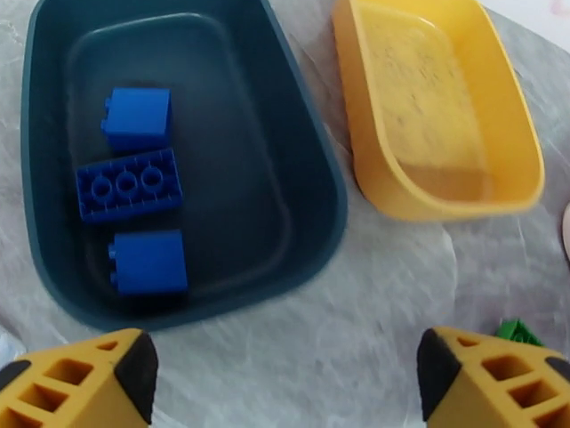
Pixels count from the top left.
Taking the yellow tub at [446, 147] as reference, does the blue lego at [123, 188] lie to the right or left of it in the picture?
left

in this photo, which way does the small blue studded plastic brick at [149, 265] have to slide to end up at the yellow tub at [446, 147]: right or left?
right

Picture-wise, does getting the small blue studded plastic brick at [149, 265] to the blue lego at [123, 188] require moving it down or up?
up

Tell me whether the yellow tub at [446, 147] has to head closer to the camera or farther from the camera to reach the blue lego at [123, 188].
closer

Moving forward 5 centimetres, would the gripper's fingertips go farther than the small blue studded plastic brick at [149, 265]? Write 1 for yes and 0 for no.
0

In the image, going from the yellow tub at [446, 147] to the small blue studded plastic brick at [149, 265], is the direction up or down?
down

